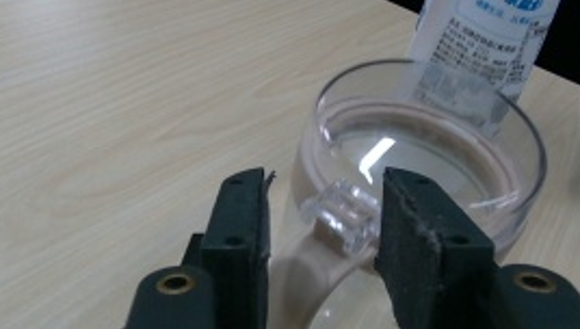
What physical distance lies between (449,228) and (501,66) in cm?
15.5

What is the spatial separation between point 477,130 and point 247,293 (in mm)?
134

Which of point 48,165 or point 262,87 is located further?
point 262,87

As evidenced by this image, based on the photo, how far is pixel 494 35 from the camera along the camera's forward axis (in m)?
0.199

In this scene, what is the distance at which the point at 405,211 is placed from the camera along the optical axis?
0.089 m

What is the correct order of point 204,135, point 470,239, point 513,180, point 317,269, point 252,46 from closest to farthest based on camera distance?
point 470,239, point 317,269, point 513,180, point 204,135, point 252,46

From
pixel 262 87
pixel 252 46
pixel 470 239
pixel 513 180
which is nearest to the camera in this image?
pixel 470 239

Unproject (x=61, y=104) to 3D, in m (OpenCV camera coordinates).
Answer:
(-0.148, -0.038, 0.303)

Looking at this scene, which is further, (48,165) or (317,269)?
(48,165)

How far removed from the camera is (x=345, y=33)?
1.527ft

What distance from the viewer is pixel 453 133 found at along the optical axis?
0.600ft

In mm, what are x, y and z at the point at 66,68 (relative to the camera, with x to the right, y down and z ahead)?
(-161, -69, 337)

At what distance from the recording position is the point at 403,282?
8.9 cm

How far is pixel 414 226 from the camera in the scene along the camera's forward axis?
0.084 m

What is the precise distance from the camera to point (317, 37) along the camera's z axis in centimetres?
44.6

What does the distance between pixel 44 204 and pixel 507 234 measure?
217 mm

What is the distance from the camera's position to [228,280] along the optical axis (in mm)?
76

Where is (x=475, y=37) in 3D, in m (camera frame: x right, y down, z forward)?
(0.080, -0.055, 0.204)

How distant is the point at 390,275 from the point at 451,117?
0.341 ft

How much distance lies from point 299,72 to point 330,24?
0.112 m

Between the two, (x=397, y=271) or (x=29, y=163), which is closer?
(x=397, y=271)

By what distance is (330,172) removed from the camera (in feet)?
0.462

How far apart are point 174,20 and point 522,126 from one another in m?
0.337
